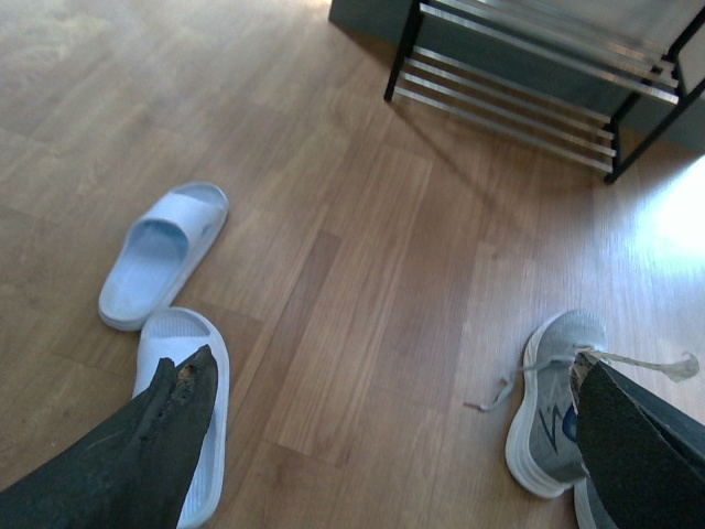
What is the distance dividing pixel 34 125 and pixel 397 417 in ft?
2.314

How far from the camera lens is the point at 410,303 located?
62.7 centimetres

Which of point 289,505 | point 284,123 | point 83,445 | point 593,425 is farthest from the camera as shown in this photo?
point 284,123

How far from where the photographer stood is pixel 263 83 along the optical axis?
0.826 metres

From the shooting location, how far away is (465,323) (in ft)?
2.052

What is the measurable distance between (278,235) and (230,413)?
0.262 m

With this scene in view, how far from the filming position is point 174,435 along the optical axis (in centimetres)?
8.0

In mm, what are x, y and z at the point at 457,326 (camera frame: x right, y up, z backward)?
(150, -79, -622)

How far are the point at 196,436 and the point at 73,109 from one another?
815 millimetres

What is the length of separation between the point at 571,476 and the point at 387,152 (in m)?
0.557

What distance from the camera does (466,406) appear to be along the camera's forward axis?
0.565m

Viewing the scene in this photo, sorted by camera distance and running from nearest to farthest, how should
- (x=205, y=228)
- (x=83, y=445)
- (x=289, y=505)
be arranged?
(x=83, y=445) → (x=289, y=505) → (x=205, y=228)

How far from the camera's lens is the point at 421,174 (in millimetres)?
761

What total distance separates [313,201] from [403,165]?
183mm

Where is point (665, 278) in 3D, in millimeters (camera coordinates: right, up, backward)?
(527, -12, -731)

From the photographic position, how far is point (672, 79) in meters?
0.765

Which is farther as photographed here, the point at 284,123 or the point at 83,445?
the point at 284,123

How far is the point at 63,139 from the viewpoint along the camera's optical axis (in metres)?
0.680

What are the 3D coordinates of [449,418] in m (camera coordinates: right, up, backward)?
(0.124, -0.185, -0.553)

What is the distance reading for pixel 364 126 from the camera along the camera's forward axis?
0.804 m

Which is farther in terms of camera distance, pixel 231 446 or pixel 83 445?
pixel 231 446

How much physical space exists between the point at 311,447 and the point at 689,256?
28.77 inches

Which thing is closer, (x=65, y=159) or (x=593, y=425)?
(x=593, y=425)
